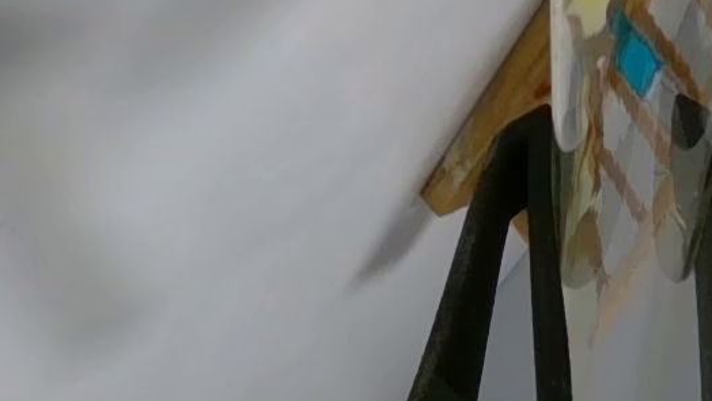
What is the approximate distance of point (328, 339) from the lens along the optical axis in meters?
0.431

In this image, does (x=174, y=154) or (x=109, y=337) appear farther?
(x=109, y=337)

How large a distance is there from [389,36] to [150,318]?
110mm

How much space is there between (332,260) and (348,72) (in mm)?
120

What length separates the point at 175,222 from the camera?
246mm

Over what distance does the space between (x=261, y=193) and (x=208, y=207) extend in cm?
2.1

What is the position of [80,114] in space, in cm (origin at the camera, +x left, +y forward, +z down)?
(5.3, 18.9, -1.7)

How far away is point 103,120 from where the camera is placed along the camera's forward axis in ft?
0.638

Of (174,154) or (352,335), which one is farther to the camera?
(352,335)

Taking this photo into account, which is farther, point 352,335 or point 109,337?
point 352,335

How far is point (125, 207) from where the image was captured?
0.736 ft

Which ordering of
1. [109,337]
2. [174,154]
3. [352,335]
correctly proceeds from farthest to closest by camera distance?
[352,335], [109,337], [174,154]

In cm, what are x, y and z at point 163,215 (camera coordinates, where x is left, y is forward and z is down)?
(4.7, 23.9, 0.4)

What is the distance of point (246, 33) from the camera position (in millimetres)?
204

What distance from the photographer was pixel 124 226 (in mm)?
232

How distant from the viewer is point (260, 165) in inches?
10.00

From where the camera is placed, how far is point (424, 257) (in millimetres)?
446

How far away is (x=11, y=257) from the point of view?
0.210m

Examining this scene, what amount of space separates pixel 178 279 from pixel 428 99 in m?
0.097

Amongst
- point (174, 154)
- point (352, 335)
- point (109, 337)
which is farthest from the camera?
point (352, 335)

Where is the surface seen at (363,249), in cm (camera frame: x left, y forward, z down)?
(-0.4, 37.0, 2.0)

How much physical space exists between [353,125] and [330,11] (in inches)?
2.44
